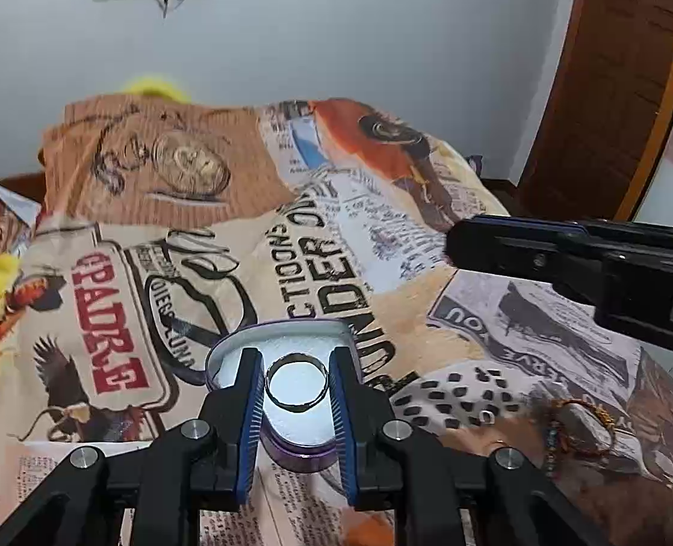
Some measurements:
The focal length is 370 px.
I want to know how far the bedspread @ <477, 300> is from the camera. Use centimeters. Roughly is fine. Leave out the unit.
32

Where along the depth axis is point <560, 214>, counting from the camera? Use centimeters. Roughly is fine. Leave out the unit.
186

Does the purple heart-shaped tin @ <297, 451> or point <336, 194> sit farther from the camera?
point <336, 194>

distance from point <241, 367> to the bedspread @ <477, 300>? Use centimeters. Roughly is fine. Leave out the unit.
26

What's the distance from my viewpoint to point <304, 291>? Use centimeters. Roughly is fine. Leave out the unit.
31

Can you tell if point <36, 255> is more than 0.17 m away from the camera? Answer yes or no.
Yes

